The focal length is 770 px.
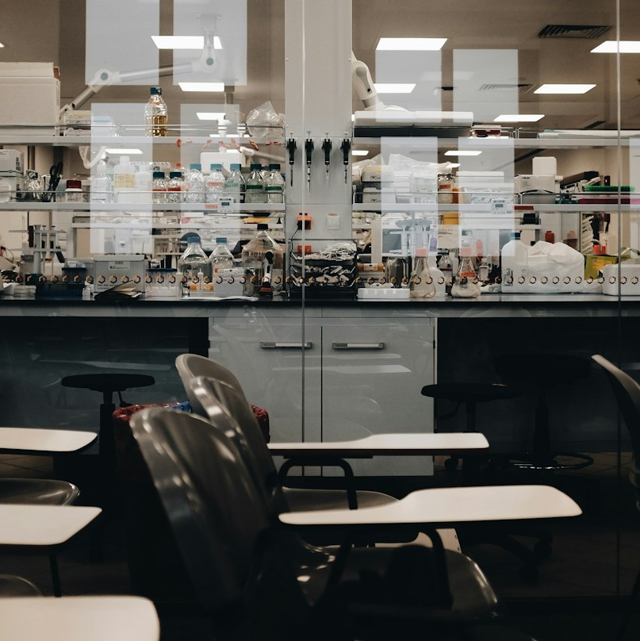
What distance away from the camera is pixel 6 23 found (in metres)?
3.29

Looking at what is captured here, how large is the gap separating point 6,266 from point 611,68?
2690 mm

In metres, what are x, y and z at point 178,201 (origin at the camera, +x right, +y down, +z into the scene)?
(-0.67, -0.56, 3.59)

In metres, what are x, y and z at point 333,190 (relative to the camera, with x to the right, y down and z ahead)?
(0.06, -0.62, 3.63)

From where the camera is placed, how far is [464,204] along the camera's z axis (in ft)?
11.8

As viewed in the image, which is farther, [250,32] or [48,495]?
[250,32]

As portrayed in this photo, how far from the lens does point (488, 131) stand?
3789mm

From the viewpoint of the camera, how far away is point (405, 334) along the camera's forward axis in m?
3.14

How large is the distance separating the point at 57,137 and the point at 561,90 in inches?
95.2

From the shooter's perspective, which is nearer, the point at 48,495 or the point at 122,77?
the point at 48,495

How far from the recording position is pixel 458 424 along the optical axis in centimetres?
329

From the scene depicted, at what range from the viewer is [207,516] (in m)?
0.99

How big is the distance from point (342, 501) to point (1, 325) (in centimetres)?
182

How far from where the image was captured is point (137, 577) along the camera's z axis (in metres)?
2.58

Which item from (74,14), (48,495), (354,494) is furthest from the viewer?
(74,14)

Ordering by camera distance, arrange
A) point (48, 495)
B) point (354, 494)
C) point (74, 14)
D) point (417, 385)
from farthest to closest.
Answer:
1. point (74, 14)
2. point (417, 385)
3. point (48, 495)
4. point (354, 494)

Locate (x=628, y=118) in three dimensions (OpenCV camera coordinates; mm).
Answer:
(1309, -856, 3196)

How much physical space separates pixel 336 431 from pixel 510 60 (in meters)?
2.10

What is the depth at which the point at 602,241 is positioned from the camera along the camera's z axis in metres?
3.36

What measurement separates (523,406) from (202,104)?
2156 millimetres

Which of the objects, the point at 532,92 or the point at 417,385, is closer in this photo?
the point at 417,385

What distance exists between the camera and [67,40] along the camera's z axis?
11.9ft

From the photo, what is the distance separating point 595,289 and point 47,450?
237 cm
